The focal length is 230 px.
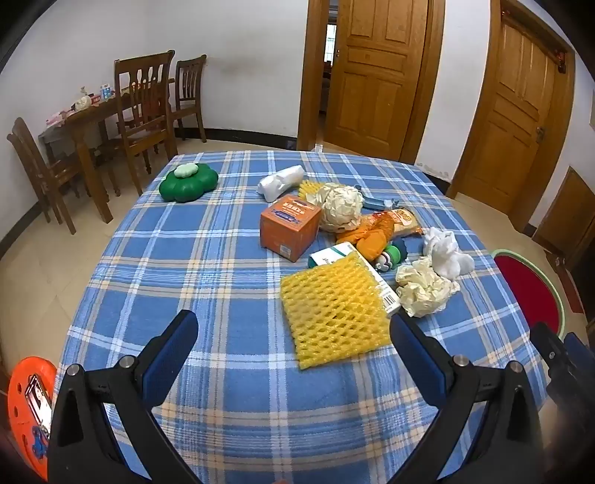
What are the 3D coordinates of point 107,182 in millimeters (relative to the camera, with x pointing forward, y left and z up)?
(1453, 1647, 563)

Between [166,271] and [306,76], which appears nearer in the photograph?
[166,271]

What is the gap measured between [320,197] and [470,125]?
1.744m

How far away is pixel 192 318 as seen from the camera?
100mm

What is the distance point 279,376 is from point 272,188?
0.234 metres

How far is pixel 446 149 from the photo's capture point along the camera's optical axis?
4.409 feet

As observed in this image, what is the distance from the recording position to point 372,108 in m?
1.628

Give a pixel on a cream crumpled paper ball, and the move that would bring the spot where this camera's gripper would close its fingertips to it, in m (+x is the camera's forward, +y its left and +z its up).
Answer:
(340,203), offset (0.100, -0.048, 0.079)

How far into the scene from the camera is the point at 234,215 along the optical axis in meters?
0.288

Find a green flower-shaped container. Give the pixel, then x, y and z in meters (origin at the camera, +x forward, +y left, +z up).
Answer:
[188, 182], at (0.297, 0.154, 0.092)

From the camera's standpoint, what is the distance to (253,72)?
4.828 ft

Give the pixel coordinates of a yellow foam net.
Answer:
(335,317)

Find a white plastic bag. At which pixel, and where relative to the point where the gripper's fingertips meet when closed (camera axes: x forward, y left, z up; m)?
(281, 181), offset (0.179, 0.019, 0.126)

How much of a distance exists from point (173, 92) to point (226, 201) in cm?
239.7

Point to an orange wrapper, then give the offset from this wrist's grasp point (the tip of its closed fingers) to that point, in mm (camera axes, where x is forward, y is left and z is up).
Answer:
(376, 233), offset (97, -85, 49)

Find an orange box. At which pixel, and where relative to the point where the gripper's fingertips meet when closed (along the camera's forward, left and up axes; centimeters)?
(290, 227), offset (8.1, 0.4, 5.2)

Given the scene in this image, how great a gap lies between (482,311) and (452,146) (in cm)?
169.1

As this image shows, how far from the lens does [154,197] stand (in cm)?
31.4

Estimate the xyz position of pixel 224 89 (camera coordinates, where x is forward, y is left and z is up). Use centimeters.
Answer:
(164.3, 64.0, 141.4)

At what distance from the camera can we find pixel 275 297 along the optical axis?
0.676ft

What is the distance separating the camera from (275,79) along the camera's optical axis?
4.841 ft

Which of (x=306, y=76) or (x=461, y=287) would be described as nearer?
(x=461, y=287)
